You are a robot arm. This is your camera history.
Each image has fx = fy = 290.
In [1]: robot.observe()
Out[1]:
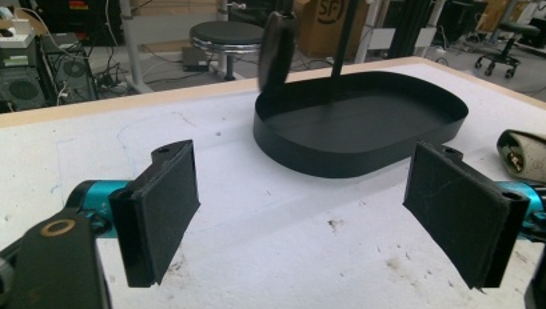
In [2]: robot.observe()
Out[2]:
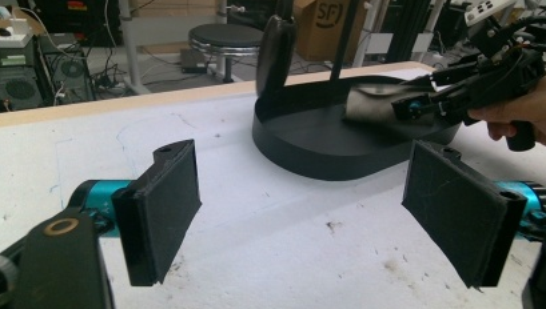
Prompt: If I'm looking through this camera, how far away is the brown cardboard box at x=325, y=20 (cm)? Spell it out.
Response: two hundred fifty-three centimetres

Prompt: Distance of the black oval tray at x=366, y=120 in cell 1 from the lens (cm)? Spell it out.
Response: thirty-seven centimetres

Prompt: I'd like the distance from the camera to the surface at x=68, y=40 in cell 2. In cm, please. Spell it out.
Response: one hundred thirty-seven centimetres

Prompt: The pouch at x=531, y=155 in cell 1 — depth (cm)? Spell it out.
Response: thirty centimetres

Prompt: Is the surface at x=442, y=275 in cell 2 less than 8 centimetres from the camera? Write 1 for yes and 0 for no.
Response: 0

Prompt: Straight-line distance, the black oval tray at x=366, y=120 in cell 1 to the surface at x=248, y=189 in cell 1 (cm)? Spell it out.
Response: twenty centimetres

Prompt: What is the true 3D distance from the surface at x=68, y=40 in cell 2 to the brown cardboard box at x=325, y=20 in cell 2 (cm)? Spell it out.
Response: one hundred ninety-four centimetres

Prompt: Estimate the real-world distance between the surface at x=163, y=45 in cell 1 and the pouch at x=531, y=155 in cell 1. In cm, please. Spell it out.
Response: two hundred fifty-one centimetres

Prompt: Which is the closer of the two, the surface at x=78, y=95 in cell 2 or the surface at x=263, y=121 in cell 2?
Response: the surface at x=263, y=121 in cell 2

